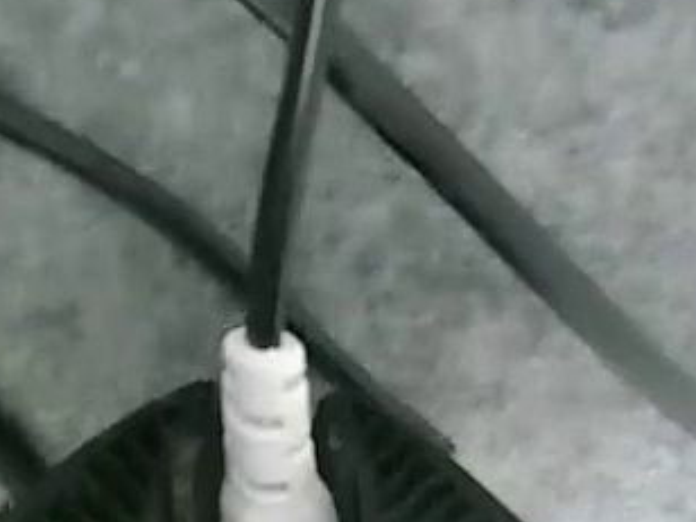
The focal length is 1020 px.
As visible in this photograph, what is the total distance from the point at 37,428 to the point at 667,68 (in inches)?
3.55

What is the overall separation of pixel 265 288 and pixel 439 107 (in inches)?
1.26

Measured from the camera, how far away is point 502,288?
137 millimetres

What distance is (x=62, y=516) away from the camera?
10.0cm

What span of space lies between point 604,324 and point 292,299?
0.149ft

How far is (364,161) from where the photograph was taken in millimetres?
125

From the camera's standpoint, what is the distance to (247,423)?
0.113 m

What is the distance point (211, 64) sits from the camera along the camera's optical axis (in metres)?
0.115

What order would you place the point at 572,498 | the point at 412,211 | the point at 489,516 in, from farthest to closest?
the point at 572,498, the point at 412,211, the point at 489,516

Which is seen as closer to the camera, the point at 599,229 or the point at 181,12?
the point at 181,12

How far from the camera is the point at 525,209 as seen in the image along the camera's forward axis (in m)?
0.133

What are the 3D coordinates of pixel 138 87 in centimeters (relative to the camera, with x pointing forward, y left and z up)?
(11.3, 2.3, 1.9)

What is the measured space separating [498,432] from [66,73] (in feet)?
0.255

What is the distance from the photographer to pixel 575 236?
0.137m

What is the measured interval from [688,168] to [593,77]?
0.021 m

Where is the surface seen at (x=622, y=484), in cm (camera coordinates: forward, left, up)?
(15.8, -4.1, -3.4)

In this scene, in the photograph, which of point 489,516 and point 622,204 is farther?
point 622,204

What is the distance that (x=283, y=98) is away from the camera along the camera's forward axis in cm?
11.1

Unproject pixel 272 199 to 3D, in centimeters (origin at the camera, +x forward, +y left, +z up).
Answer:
(11.2, 0.8, 0.7)

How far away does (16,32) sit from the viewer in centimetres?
10.7

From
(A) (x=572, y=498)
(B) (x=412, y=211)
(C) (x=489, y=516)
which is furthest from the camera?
(A) (x=572, y=498)

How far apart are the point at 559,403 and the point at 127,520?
7.0 centimetres

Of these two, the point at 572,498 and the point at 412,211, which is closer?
the point at 412,211
